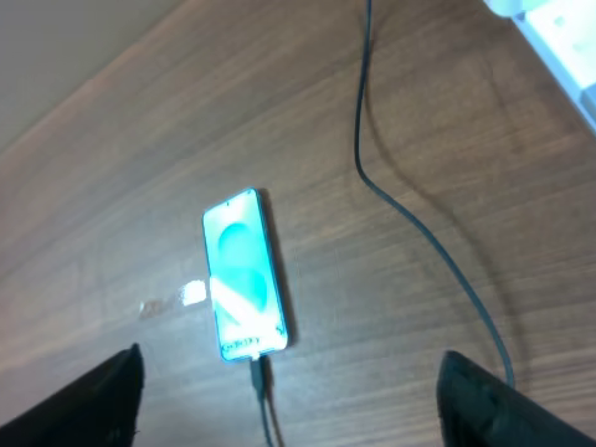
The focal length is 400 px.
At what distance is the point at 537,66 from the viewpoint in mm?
280

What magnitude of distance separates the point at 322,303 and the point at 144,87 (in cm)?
37.4

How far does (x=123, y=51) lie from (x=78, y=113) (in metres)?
0.112

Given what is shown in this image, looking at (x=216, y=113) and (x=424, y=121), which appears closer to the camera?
(x=424, y=121)

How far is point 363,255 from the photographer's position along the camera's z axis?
12.17 inches

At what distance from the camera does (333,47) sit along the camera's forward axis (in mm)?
372

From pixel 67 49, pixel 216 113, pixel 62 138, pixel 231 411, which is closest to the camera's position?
pixel 231 411

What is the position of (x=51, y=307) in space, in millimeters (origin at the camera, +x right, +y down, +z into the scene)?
(-308, 105, 493)

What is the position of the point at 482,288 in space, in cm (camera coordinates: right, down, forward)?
(12.0, 4.2, 26.4)

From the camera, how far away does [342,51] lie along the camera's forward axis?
366 millimetres

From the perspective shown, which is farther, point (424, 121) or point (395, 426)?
point (424, 121)

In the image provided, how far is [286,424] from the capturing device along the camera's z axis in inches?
12.04

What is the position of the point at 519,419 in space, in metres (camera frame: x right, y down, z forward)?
(0.035, 0.031, 0.064)

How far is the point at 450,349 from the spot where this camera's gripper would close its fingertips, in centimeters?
20.3

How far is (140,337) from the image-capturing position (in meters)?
0.405

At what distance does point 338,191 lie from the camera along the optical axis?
13.11 inches

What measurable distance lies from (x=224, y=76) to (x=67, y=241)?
294 mm

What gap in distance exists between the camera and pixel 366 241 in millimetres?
310

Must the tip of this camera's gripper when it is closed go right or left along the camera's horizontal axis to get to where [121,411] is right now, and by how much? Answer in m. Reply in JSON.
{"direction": "left", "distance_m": 0.035}

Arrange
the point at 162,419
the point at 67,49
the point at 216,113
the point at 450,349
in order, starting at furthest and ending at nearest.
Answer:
the point at 67,49
the point at 216,113
the point at 162,419
the point at 450,349

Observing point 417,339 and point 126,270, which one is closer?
point 417,339

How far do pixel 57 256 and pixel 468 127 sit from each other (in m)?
0.502

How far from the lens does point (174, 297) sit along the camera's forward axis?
0.395m

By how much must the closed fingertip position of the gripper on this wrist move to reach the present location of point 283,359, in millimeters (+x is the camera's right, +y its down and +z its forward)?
(-10, 74, 226)

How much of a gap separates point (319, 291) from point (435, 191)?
115mm

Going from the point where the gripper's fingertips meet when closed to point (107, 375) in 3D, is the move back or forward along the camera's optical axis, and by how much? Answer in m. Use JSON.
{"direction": "back", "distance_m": 0.017}

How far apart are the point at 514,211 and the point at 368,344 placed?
13.4 cm
